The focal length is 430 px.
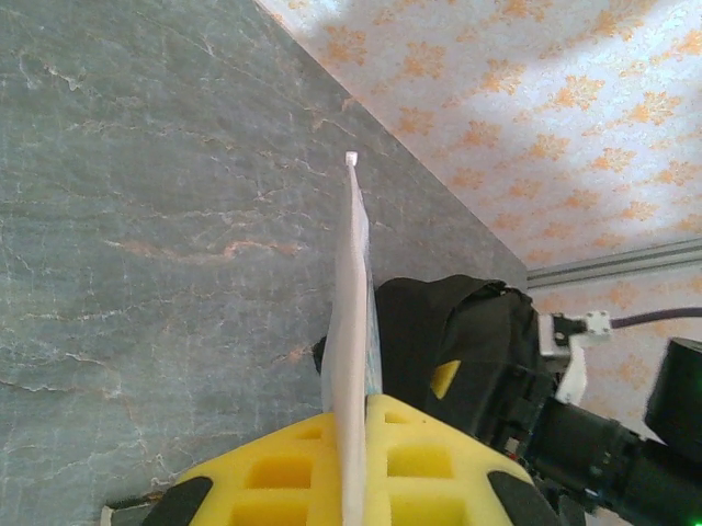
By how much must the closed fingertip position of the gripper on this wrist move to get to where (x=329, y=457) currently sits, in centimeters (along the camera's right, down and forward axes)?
(-0.4, -0.4, -2.5)

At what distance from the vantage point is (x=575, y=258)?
83.7 centimetres

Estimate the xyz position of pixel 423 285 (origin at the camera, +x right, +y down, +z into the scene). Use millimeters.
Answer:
(79, 22, 438)

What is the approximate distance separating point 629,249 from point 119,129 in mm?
832

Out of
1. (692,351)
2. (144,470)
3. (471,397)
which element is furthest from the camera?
(471,397)

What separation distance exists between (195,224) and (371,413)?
0.993 ft

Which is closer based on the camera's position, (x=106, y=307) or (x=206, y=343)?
(x=106, y=307)

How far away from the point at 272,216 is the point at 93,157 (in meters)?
0.158

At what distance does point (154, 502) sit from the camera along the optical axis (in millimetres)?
279

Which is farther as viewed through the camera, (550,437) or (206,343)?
(206,343)

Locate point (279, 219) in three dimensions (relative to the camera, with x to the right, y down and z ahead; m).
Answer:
(-0.064, -0.043, 0.419)

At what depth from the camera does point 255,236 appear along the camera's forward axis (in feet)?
1.290

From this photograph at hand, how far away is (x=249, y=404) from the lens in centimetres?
35.3

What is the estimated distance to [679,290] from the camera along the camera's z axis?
2.389ft

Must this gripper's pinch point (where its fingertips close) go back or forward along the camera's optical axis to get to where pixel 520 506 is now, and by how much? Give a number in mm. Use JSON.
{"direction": "back", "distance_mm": 39}

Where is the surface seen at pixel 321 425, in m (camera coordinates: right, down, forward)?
(-0.004, 0.030, 0.080)

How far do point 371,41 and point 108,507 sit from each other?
1.631 feet

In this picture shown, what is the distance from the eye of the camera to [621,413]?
712 millimetres

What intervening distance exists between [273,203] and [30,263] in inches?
8.15

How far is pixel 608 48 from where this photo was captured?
45.9 centimetres

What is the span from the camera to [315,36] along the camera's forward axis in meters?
0.494

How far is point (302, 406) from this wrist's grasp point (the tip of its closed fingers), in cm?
31.7

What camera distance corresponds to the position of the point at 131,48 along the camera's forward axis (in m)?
0.340

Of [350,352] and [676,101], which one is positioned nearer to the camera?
[350,352]

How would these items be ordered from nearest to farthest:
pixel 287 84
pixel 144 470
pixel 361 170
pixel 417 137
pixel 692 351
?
pixel 692 351 → pixel 144 470 → pixel 287 84 → pixel 361 170 → pixel 417 137

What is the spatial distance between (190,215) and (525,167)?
0.499 metres

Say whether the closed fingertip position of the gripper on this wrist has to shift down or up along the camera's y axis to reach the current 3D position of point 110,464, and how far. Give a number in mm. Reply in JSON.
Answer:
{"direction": "down", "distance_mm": 93}
